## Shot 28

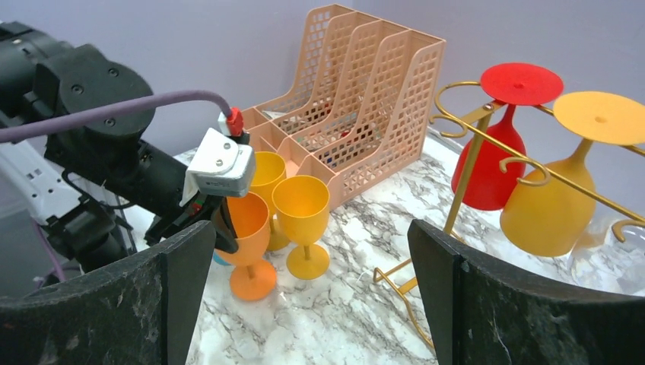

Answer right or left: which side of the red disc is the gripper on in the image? Left.
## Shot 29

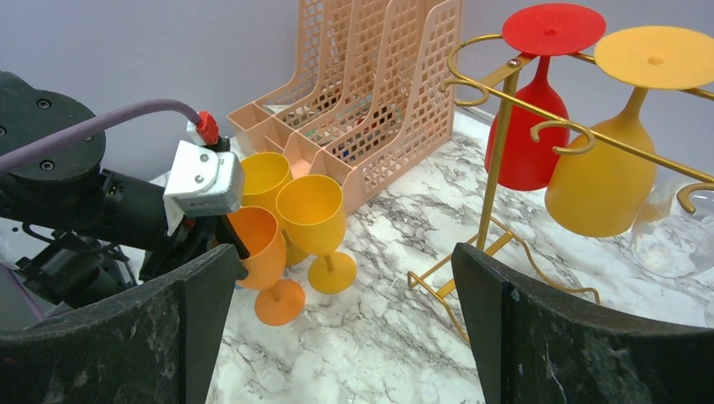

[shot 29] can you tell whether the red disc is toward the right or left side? Right.
